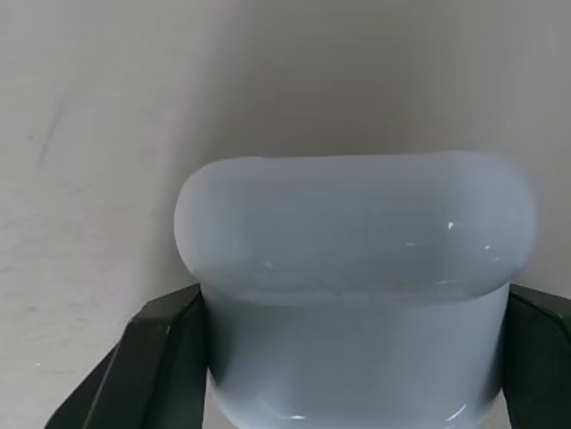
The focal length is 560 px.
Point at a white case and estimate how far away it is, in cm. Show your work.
Position in the image: (355, 303)
Edge pixels: (205, 299), (507, 299)
Apparent size = 507 - 205 = 302 px
Actual size ≈ 4.7 cm
Depth = focal length × actual size / apparent size = 560 × 4.7 / 302 = 8.7 cm
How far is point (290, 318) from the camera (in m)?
0.08
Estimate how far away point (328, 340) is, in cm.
8.5
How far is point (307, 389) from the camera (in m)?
0.09
